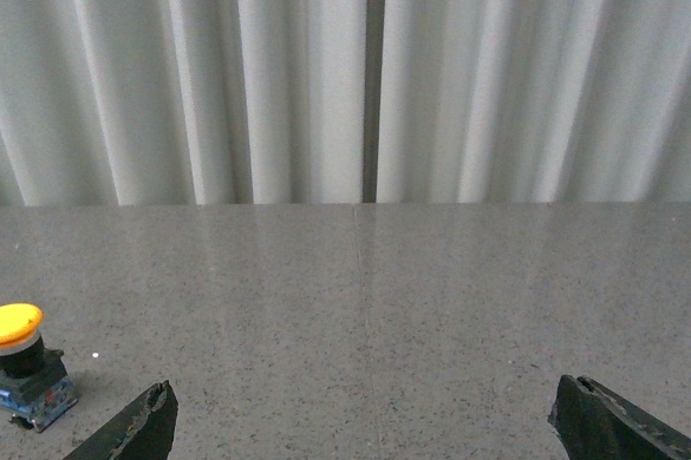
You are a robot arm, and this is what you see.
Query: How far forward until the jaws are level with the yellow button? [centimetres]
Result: Something like 15.4 cm.
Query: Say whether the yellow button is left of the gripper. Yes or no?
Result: Yes
